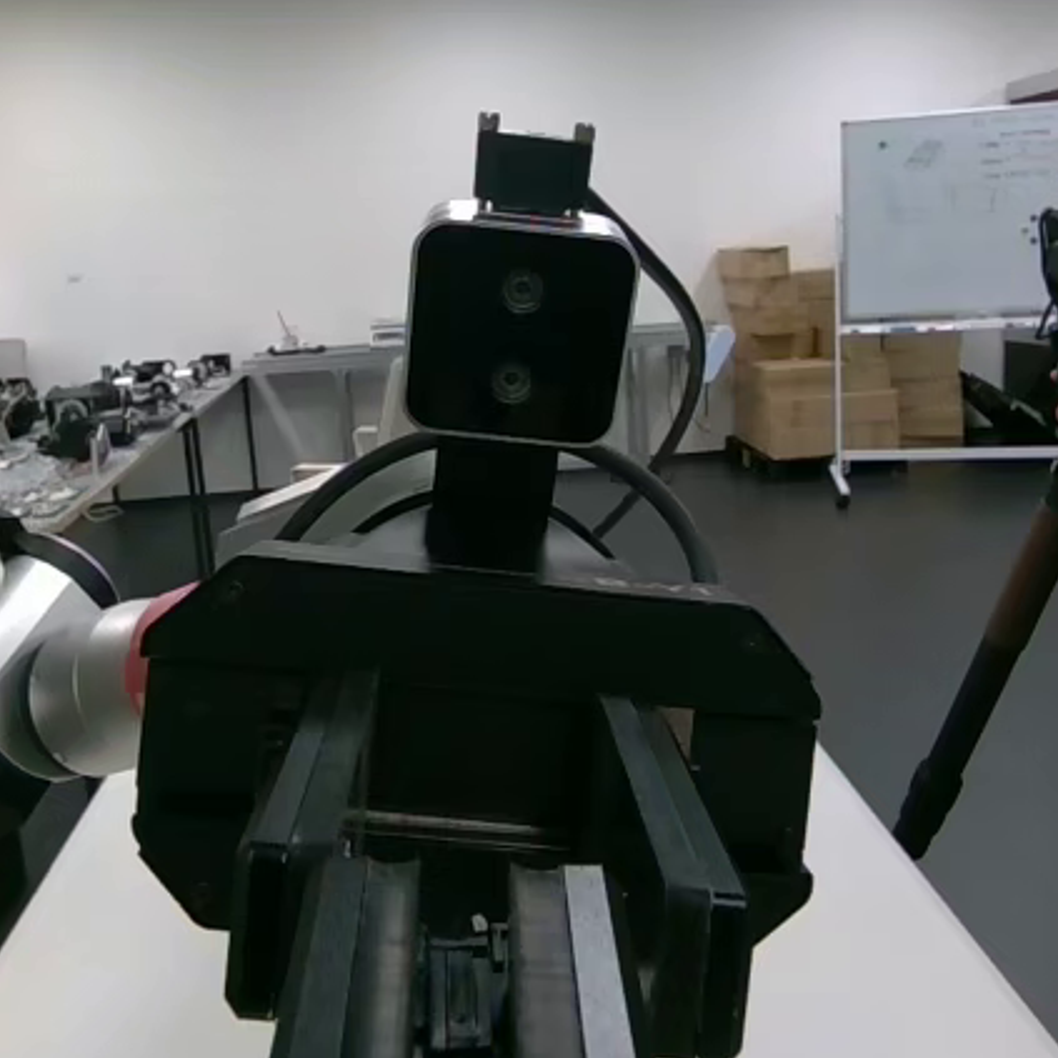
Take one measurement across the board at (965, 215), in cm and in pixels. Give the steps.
Real size ≈ 88.4 cm
Edge pixels: (962, 113), (969, 316)
Size in the image = √((969 - 962)² + (316 - 113)²) = 203 px
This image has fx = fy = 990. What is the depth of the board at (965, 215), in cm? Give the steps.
Depth = focal length × real size / size in the image = 990 × 88.4 / 203 = 431.1 cm
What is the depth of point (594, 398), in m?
0.187
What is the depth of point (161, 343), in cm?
488.9
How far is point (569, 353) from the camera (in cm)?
18.4
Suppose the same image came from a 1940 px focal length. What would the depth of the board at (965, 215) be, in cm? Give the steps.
Depth = focal length × real size / size in the image = 1940 × 88.4 / 203 = 844.8 cm
